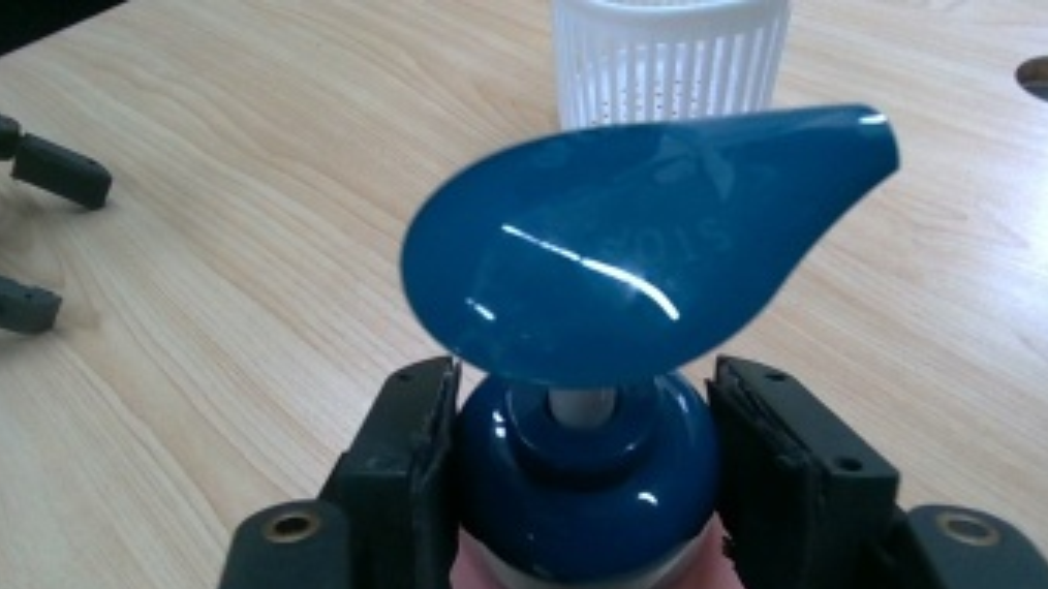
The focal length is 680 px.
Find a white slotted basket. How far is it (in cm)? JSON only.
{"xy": [661, 60], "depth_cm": 24.5}
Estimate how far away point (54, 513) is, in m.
0.240
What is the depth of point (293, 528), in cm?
7.1
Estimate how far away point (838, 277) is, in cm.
27.3
